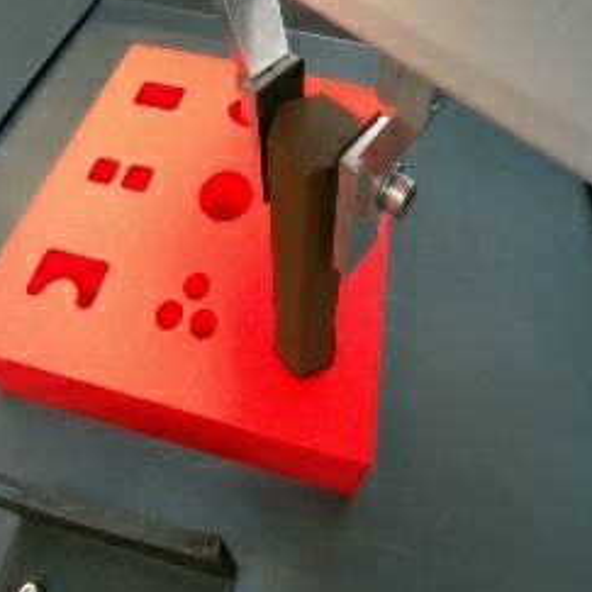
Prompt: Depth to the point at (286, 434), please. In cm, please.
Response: 18.8 cm.

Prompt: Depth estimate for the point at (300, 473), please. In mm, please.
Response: 216 mm.

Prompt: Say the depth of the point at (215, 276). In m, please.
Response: 0.226 m.

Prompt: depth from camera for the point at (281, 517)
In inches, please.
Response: 8.5 in.

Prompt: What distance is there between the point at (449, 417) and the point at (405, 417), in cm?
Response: 2.9 cm.

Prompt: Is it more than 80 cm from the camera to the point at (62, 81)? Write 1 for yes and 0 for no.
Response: 0

